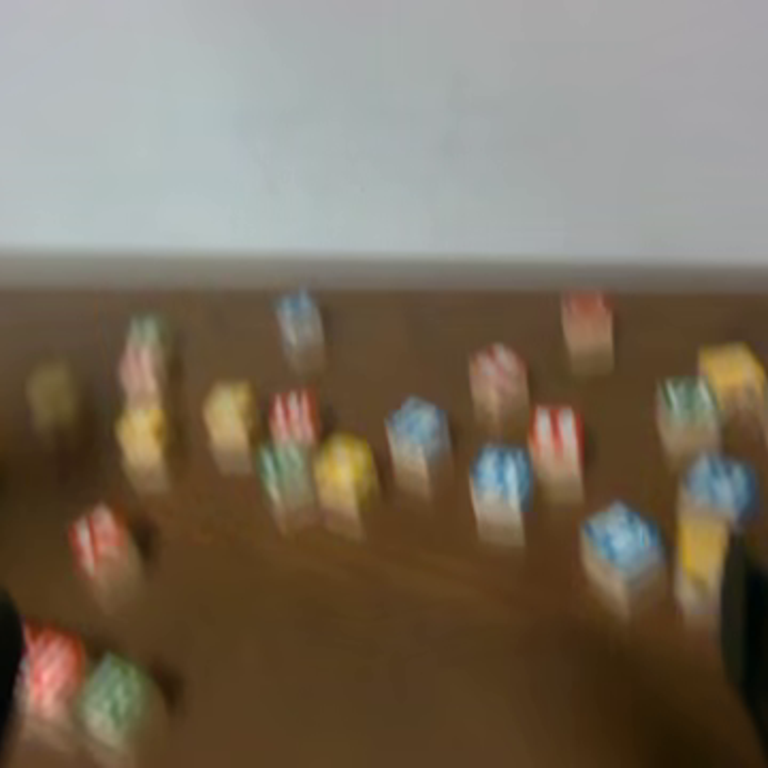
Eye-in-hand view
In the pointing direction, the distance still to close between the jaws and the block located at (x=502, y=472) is 28 centimeters.
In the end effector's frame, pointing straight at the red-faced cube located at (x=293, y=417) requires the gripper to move down.
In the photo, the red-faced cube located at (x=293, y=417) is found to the left of the gripper.
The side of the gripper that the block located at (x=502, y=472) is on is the right.
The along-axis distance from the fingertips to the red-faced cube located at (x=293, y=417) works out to 36 centimeters.
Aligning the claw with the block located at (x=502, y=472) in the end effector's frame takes 8 centimeters to the right and 15 centimeters down.
